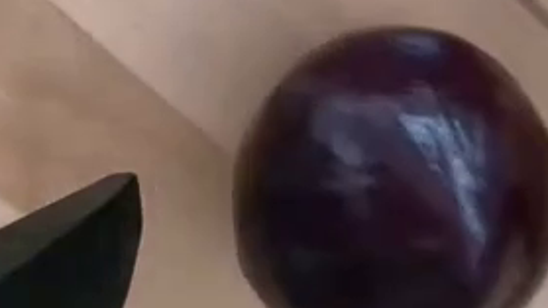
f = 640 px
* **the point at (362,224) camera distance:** 11.0 centimeters
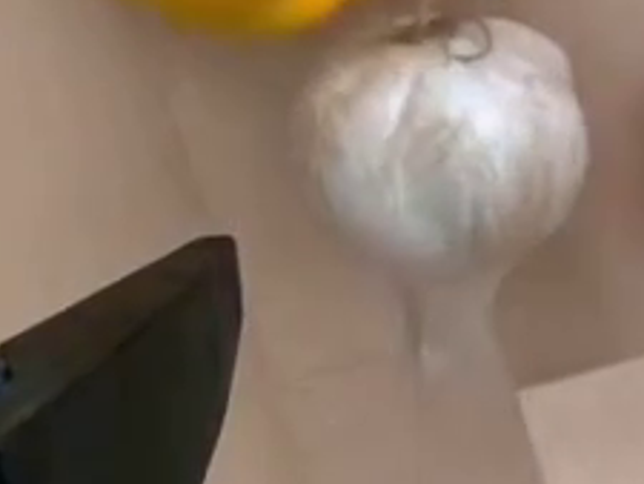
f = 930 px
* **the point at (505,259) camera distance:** 14.8 centimeters
